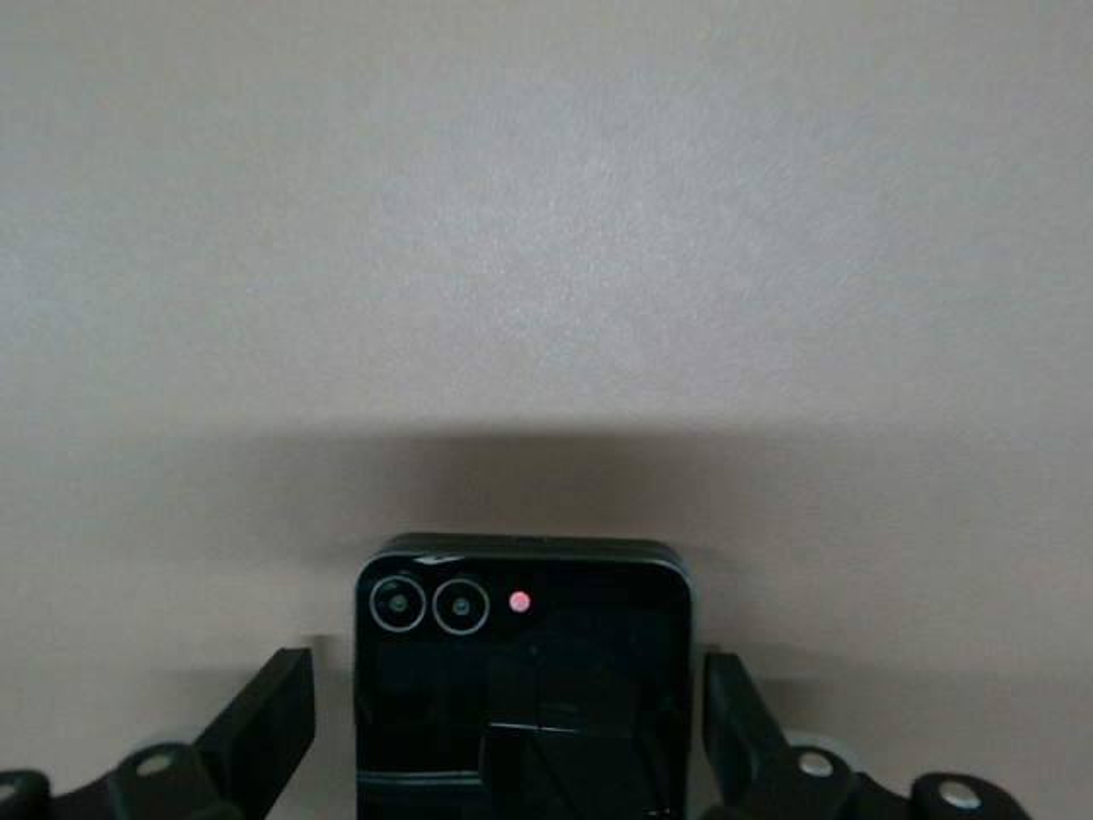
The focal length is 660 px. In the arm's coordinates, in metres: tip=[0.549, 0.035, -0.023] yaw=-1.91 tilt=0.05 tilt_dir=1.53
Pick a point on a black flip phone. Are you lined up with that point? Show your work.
Black flip phone: pixel (525, 682)
Spot straight below the gripper: (510, 667)
Gap right in the image ≈ 0.007 m
Gap up in the image ≈ 0.012 m, ignoring height (the point only appears below the landing spot because of the viewpoint)
Image right, in the arm's axes = (cos(yaw), sin(yaw)) = (cos(-1.91), sin(-1.91)) = (-0.333, -0.943)
Image up, in the arm's axes = (-sin(yaw), cos(yaw)) = (0.943, -0.333)
Move = gap right × image right + gap up × image up = 0.007 × (-0.333, -0.943) + 0.012 × (0.943, -0.333) = (0.009, -0.011) m
New position = tip + move = (0.549, 0.035) + (0.009, -0.011) = (0.558, 0.024) m
Distance to move = √(0.009² + (-0.011)²) = 0.014 m
Lined up (within 0.02 m)? 0.014 < 0.02, so yes
